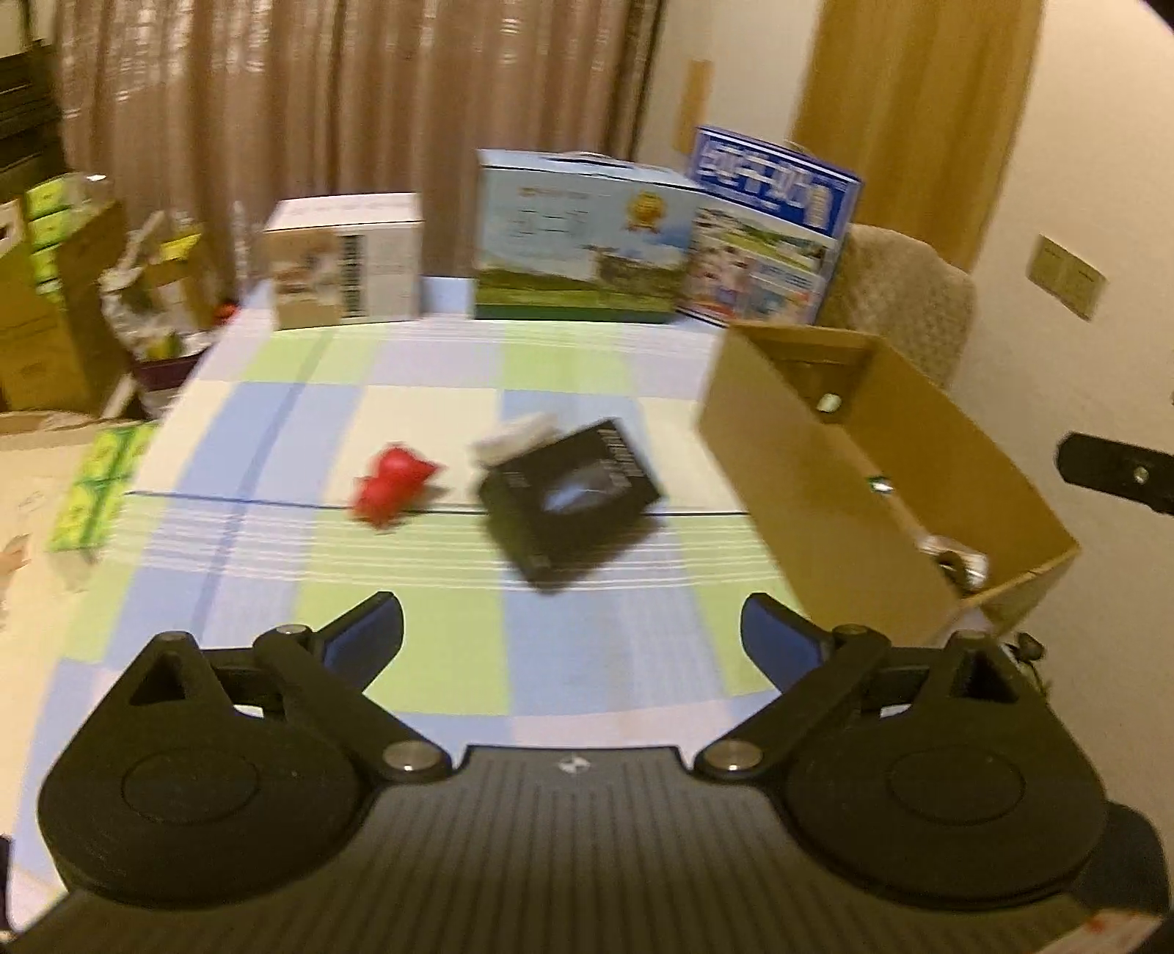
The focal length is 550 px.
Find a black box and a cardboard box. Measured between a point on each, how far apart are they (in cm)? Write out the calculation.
Black box: pixel (556, 501), depth ≈ 38.0 cm
Cardboard box: pixel (800, 465), depth ≈ 39.2 cm
Gap across the image ≈ 18.6 cm
Depth gap = 39.2 - 38.0 = 1.2 cm
Distance = √(gap across the image² + depth gap²) = √(18.6² + 1.2²) = 18.6 cm
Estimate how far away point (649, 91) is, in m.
1.211
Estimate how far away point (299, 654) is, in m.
0.081
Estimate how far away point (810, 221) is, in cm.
61.7
